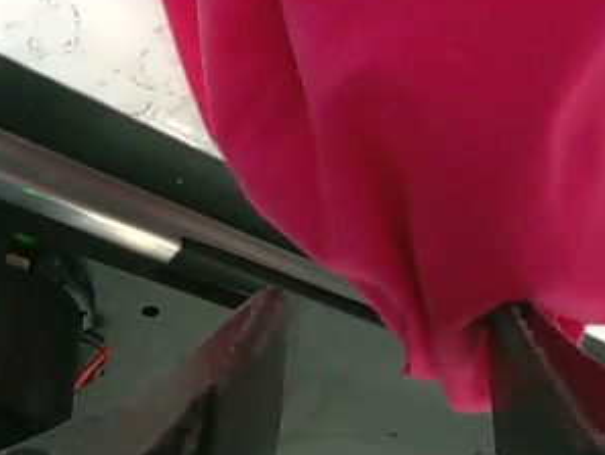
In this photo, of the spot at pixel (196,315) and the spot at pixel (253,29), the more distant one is the spot at pixel (196,315).
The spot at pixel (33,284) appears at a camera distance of 0.258 meters.
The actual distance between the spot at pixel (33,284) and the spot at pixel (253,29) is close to 0.133 meters.
